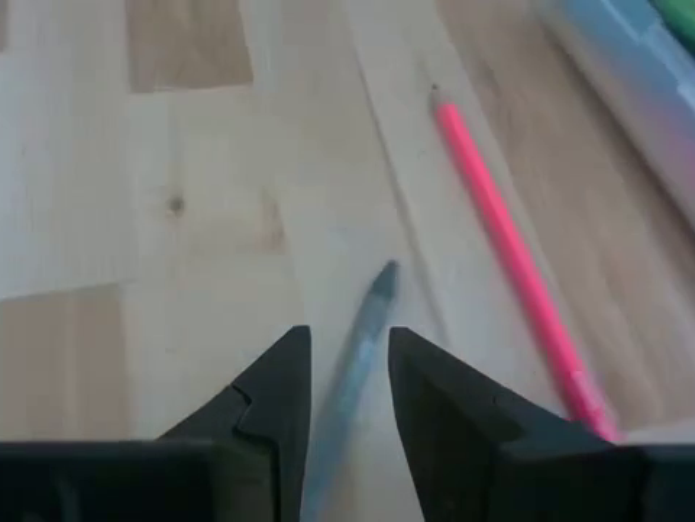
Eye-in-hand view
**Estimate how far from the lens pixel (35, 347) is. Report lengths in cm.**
Approx. 12.6 centimetres

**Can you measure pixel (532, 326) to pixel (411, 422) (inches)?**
Approx. 3.2 inches

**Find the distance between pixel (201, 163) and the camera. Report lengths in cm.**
Approx. 16.1 centimetres

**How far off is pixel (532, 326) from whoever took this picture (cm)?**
Approx. 15.7 centimetres

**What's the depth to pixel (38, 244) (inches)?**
Approx. 5.5 inches

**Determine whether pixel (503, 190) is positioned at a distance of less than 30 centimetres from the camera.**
Yep

